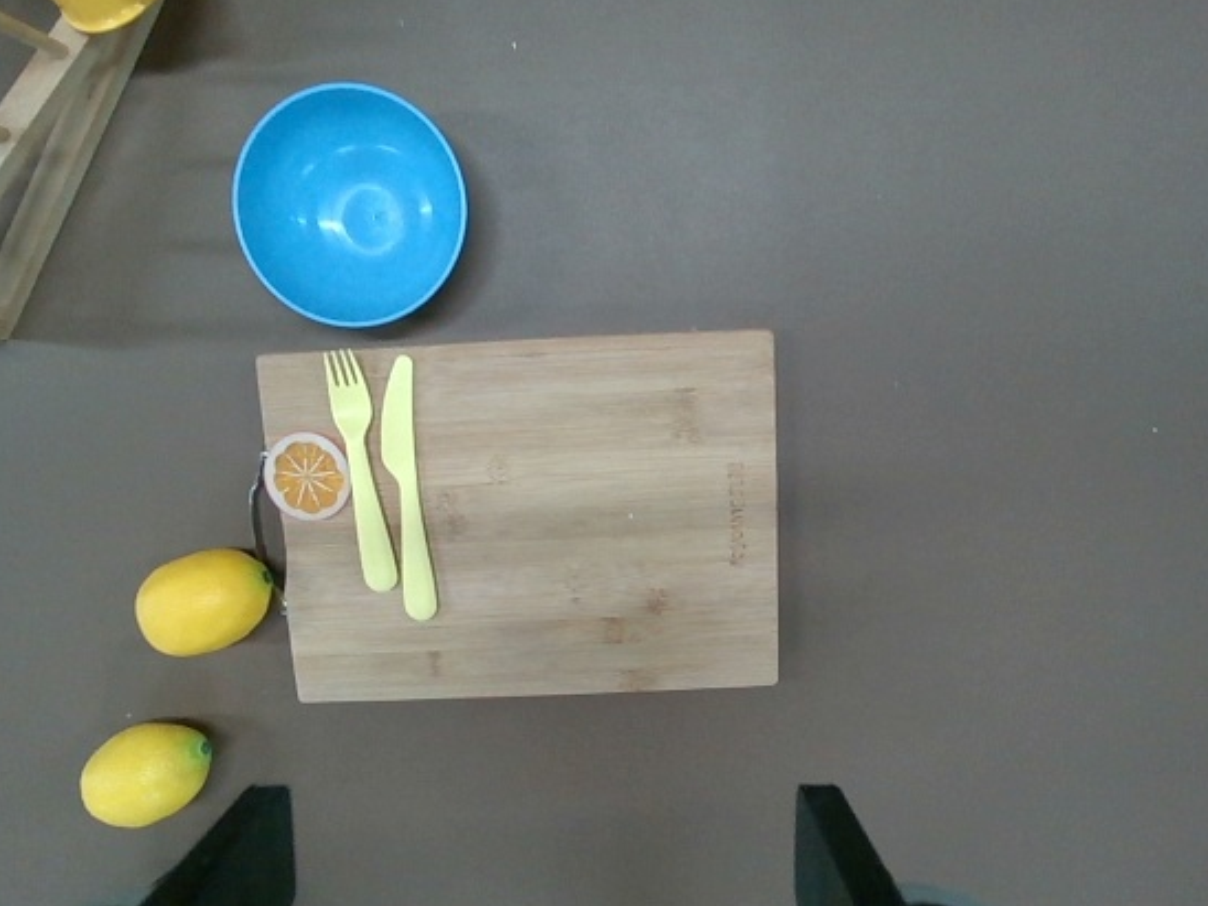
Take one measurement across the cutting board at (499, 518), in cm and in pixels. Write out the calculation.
Real size ≈ 32.3 cm
Edges: (283, 526), (774, 508)
Size in the image = √((774 - 283)² + (526 - 508)²) = 491 px
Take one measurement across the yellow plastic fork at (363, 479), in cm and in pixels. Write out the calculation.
Real size ≈ 15.6 cm
Edges: (342, 352), (381, 589)
Size in the image = √((381 - 342)² + (589 - 352)²) = 240 px
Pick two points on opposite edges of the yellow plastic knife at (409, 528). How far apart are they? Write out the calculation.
Real size ≈ 16.8 cm
Edges: (392, 365), (419, 619)
Size in the image = √((419 - 392)² + (619 - 365)²) = 255 px
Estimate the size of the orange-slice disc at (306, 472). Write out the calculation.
Real size ≈ 5.6 cm
Edges: (306, 433), (306, 519)
Size in the image = 519 - 433 = 86 px
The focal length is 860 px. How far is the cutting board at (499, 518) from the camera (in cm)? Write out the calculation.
Depth = focal length · real size / size in the image = 860 · 32.3 / 491 = 56.6 cm
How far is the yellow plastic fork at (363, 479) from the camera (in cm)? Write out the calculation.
Depth = focal length · real size / size in the image = 860 · 15.6 / 240 = 55.9 cm
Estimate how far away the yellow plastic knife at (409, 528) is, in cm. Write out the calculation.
Depth = focal length · real size / size in the image = 860 · 16.8 / 255 = 56.7 cm
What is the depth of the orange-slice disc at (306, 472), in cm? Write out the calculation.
Depth = focal length · real size / size in the image = 860 · 5.6 / 86 = 56.0 cm
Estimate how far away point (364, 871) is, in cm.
62.4
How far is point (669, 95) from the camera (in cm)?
52.3
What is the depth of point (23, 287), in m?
0.54
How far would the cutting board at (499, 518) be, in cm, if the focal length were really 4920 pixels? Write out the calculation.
Depth = focal length · real size / size in the image = 4920 · 32.3 / 491 = 323.7 cm
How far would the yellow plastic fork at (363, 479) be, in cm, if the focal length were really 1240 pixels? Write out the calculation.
Depth = focal length · real size / size in the image = 1240 · 15.6 / 240 = 80.6 cm
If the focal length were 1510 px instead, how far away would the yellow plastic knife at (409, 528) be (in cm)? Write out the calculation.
Depth = focal length · real size / size in the image = 1510 · 16.8 / 255 = 99.5 cm
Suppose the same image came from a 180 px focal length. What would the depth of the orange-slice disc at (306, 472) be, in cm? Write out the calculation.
Depth = focal length · real size / size in the image = 180 · 5.6 / 86 = 11.7 cm
